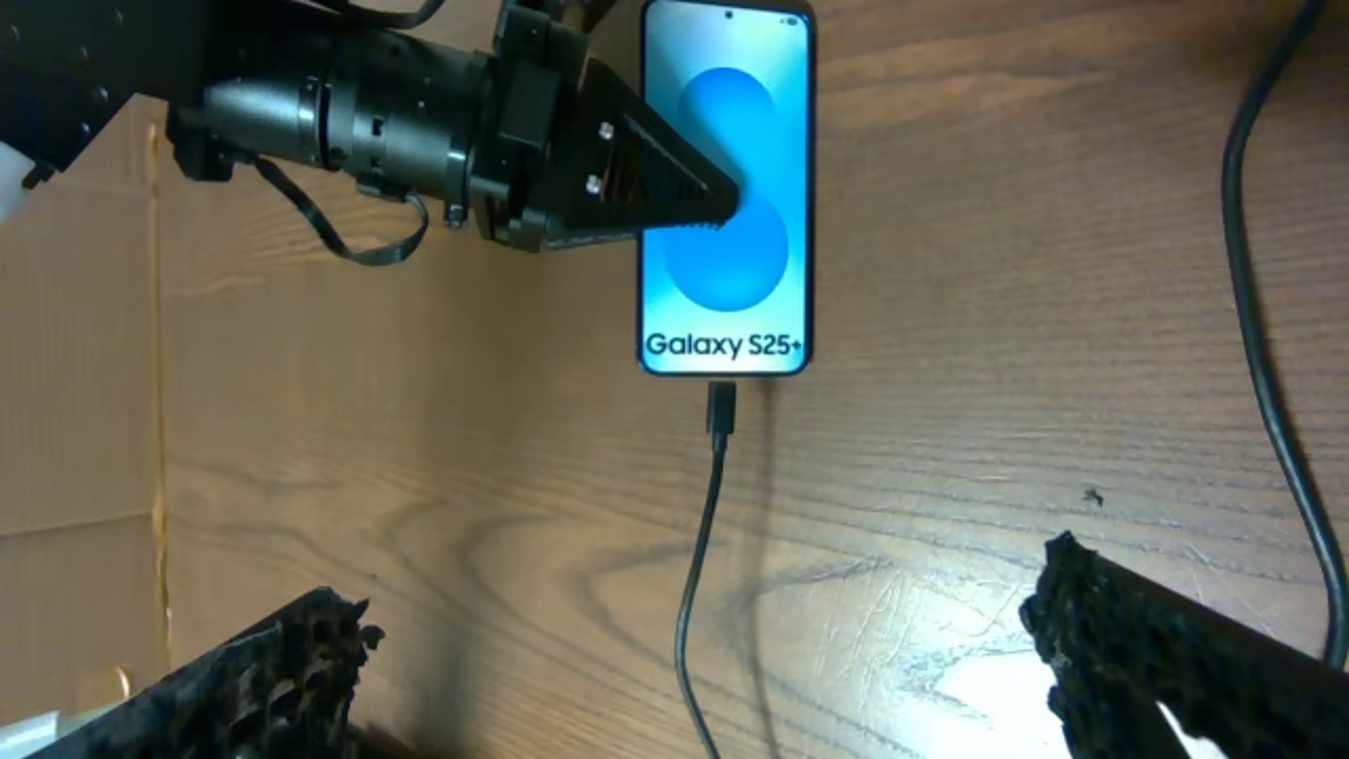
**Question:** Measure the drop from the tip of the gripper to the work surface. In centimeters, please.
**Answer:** 20.4 cm

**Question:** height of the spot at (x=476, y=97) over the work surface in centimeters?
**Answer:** 13.1 cm

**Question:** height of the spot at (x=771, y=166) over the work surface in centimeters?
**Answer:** 1.7 cm

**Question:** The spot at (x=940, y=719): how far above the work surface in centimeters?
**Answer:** 0.0 cm

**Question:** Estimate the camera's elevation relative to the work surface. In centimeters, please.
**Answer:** 27.8 cm

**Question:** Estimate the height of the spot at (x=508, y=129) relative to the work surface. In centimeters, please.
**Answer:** 12.8 cm

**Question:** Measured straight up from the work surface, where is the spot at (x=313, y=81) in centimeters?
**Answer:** 16.7 cm

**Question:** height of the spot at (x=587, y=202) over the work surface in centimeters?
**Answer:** 9.4 cm

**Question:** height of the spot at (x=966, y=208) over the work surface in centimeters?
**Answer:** 0.0 cm

